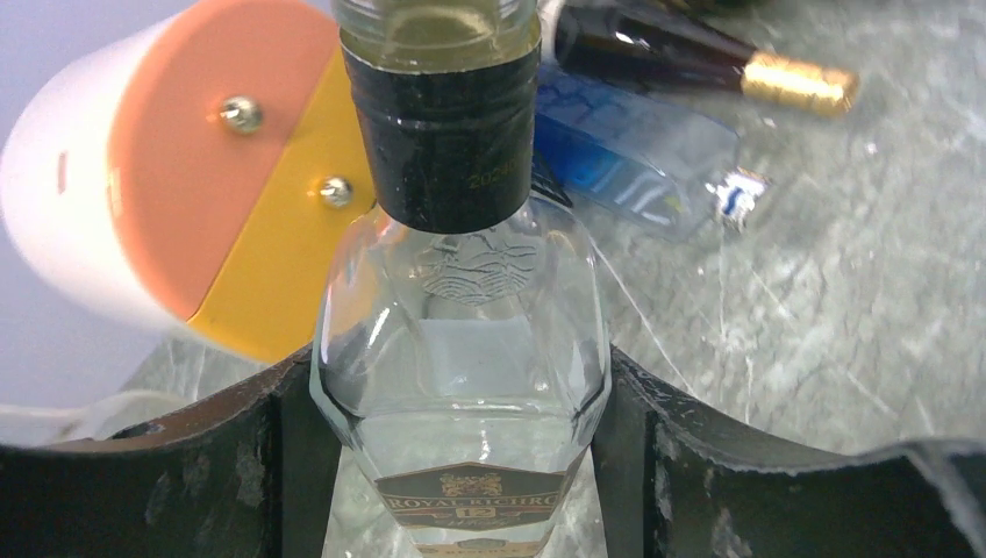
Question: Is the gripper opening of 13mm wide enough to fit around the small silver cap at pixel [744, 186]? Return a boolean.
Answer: false

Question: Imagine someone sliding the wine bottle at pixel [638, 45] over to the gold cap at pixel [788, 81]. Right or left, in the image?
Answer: right

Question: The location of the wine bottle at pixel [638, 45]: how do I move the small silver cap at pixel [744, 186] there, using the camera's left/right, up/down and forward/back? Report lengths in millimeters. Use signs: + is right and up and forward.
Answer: (-28, +125, +102)

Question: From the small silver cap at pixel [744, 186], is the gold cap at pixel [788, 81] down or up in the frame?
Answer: up

